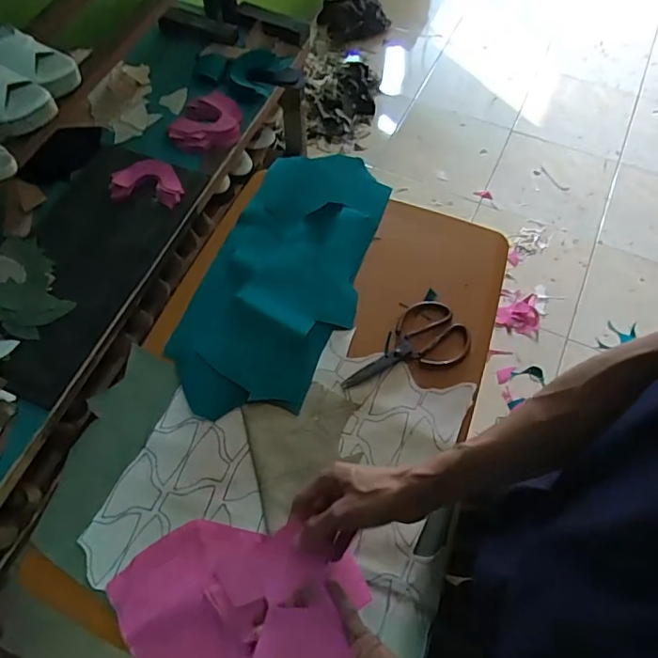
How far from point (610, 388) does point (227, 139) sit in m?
0.94

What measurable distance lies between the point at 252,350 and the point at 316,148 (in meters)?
1.37

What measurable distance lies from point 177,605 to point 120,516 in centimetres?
14.0

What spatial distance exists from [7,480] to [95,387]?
0.29m

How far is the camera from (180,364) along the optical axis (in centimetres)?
76.3

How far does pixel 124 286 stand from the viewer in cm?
104.3

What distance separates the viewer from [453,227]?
0.86 metres

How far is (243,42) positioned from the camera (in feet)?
4.24

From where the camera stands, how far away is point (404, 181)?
182.1cm

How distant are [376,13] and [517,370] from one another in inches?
63.70

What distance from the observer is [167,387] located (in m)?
0.75

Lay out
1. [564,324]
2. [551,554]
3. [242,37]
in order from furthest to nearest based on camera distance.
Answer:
1. [564,324]
2. [242,37]
3. [551,554]

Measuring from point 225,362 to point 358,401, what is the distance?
0.656 feet

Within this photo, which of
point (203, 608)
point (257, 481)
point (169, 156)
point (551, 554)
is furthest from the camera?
point (169, 156)

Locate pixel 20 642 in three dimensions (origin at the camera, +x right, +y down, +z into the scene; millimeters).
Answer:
(-701, 712, 1197)

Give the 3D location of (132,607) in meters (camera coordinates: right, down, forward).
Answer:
(-0.225, 0.319, 0.604)

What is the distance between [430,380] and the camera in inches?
29.25

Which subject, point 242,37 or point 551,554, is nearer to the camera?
point 551,554

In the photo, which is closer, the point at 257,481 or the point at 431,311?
the point at 257,481

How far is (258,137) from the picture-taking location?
1.41 m

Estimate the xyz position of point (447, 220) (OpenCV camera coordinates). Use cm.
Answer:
(19.7, -18.0, 87.2)

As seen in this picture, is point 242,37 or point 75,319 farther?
point 242,37

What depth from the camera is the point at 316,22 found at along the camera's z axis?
221.7cm
